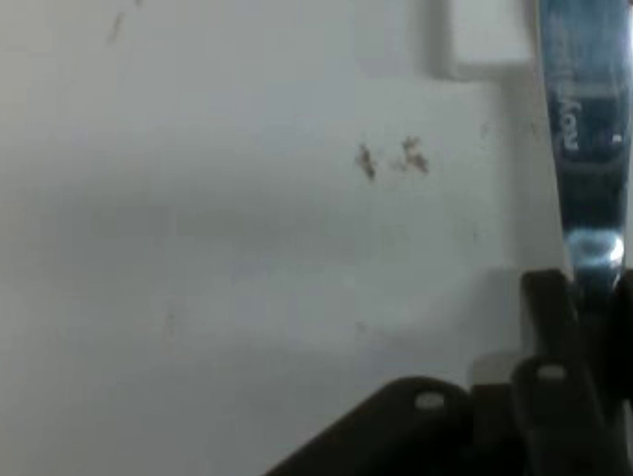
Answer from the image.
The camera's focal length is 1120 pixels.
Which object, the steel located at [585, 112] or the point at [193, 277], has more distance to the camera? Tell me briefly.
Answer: Probably the point at [193, 277].
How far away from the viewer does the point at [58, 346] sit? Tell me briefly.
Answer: About 23.0 cm from the camera.
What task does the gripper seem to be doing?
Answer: It seems to be picking up or moving a shiny metal utensil.
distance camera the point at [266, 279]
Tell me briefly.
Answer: Around 22.3 cm.
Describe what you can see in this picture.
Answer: A black gripper holds a shiny metal utensil with lettering on it, above a whitish surface that has a few small brown marks.
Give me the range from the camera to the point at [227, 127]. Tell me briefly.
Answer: Estimated at 22.3 cm.
